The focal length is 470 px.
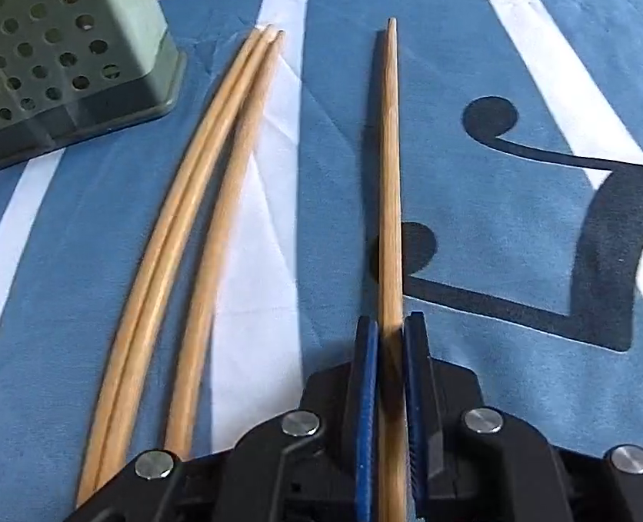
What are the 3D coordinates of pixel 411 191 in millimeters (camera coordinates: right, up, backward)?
(31, 25, -164)

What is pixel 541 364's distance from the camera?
0.399 ft

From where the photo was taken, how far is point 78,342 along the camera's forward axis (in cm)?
15.9

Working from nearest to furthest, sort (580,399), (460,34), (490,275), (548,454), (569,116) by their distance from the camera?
(548,454)
(580,399)
(490,275)
(569,116)
(460,34)

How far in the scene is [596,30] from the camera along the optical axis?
19.8cm

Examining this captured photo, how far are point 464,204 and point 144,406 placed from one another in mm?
127

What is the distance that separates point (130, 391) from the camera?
0.140 m

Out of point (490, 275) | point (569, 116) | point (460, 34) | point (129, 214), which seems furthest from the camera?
point (460, 34)

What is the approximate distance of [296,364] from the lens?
0.139 m

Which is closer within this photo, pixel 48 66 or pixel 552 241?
pixel 552 241

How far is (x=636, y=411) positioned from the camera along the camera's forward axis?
107mm

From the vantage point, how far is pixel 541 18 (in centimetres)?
21.0

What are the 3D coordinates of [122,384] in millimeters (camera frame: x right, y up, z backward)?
(-65, -40, -141)

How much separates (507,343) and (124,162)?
0.592 ft

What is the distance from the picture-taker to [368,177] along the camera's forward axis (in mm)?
172

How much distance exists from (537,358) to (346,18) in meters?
0.204

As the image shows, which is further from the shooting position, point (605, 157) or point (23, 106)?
point (23, 106)

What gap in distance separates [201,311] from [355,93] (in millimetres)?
116

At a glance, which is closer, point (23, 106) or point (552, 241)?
point (552, 241)

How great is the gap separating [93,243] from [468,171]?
15.3cm

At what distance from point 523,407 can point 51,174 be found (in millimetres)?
237

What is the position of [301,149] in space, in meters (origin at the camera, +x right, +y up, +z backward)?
(-0.009, 0.044, -0.187)

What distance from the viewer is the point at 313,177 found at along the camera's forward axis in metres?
0.177
